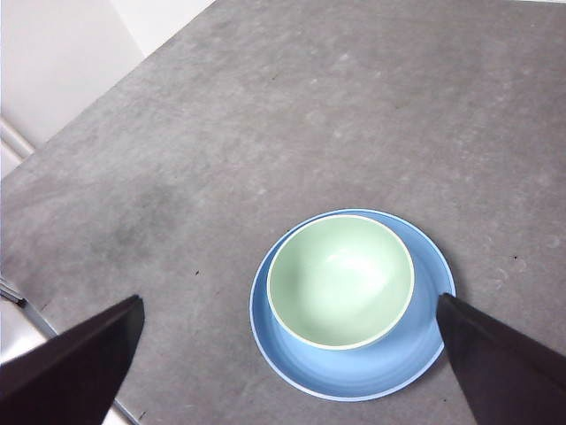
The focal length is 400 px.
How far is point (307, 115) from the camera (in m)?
0.605
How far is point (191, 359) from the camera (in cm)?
42.0
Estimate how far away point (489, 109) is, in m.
0.517
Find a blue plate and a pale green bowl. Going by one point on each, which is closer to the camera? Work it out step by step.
Blue plate: pixel (374, 371), depth ≈ 36.2 cm
Pale green bowl: pixel (340, 276), depth ≈ 42.5 cm
Compare the depths: 36.2 < 42.5
Closer: blue plate
